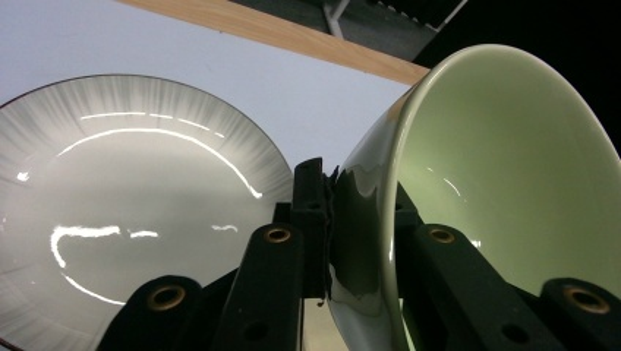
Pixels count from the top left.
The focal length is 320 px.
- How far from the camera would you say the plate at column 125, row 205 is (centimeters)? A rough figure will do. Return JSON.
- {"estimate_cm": 19}
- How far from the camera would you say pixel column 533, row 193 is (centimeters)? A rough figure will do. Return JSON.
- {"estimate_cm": 16}
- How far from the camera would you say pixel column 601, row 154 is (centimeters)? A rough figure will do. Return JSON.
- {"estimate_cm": 13}
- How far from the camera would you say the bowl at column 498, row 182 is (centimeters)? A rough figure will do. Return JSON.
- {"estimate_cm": 17}
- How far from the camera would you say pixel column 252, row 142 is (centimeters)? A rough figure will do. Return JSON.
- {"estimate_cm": 25}
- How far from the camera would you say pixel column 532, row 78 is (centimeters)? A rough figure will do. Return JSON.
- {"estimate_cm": 12}
